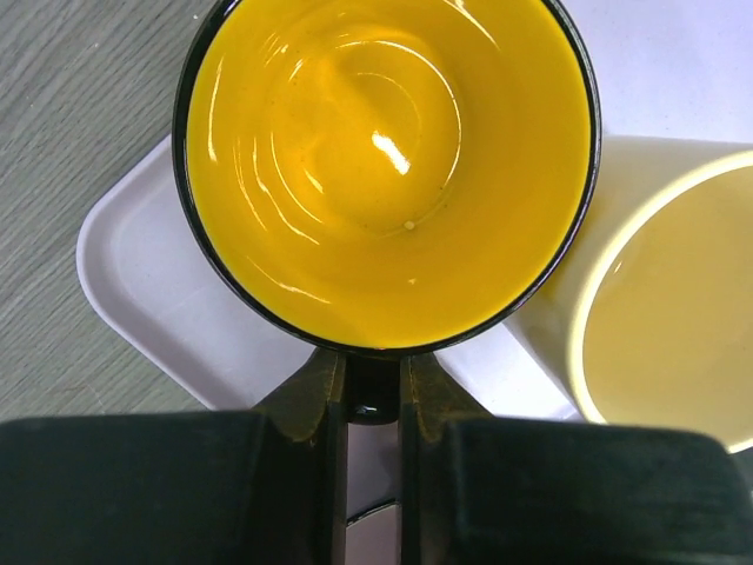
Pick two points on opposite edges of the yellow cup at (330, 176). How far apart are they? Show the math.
Real span ≈ 8.8 cm
Opposite edges: (177, 176), (594, 176)
Span in the image = 594 - 177 = 417 px
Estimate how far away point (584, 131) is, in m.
0.098
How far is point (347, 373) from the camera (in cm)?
11.2
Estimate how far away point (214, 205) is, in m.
0.099
